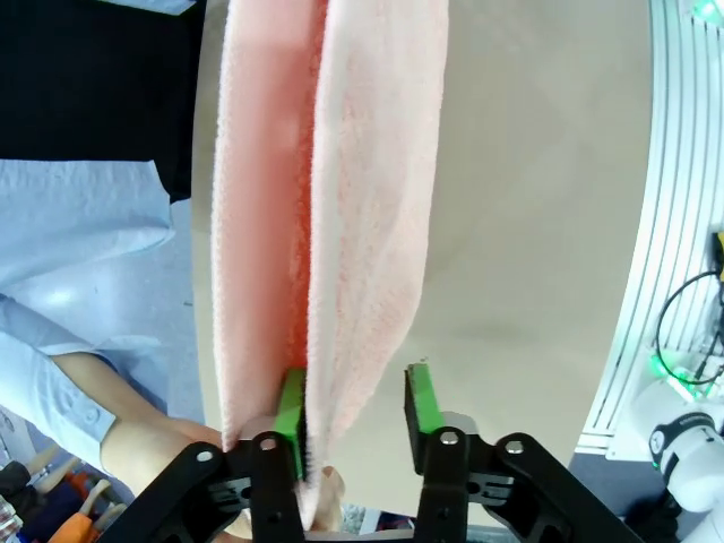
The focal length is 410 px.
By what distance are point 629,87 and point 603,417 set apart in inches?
22.30

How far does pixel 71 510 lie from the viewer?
196.4 cm

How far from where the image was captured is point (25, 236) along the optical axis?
32.4 cm

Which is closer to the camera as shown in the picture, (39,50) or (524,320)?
(39,50)

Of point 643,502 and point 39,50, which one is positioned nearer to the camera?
point 39,50

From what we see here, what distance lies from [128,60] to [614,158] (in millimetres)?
588

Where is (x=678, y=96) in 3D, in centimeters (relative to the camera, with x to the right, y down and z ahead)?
(51.2, -29.2, 47.0)

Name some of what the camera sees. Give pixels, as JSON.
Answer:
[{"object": "shared towel", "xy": [329, 226]}]

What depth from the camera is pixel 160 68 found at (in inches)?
17.14

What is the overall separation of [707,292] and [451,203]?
51.7 cm

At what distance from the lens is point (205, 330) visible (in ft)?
1.952

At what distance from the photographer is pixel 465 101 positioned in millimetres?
432

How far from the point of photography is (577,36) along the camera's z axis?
377 mm

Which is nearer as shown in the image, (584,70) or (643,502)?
(584,70)

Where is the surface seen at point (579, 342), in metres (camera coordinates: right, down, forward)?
(0.281, 0.082, 0.471)

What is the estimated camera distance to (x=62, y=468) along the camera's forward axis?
2062 millimetres

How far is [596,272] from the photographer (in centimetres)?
44.4

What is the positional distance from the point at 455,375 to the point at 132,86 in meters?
0.550
